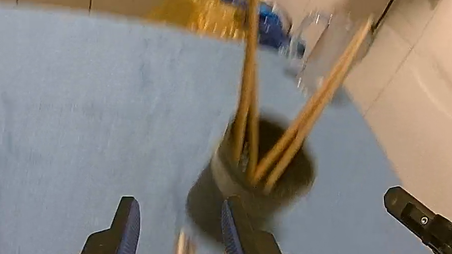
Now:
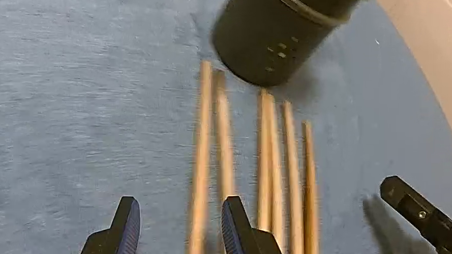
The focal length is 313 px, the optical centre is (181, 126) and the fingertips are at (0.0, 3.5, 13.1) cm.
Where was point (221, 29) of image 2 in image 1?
[197, 193]
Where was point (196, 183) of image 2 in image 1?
out of view
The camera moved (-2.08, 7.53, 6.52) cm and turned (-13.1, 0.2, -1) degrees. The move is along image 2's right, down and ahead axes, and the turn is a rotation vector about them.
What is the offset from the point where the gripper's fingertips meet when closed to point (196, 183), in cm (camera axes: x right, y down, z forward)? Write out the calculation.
Same point in image 1: out of view, so can't triangulate
Depth by eye ≈ 16.5 cm
Right of the camera = (x - centre x) × depth / focal length = (196 - 181) × 16.5 / 313 = 0.8 cm
Down from the camera = (y - centre y) × depth / focal length = (183 - 126) × 16.5 / 313 = 3.0 cm
Offset = (right, down, depth) - fingertips = (0.8, 3.0, 16.5) - (0.0, 3.5, 13.1) = (0.8, -0.5, 3.4) cm
Between the fingers? no
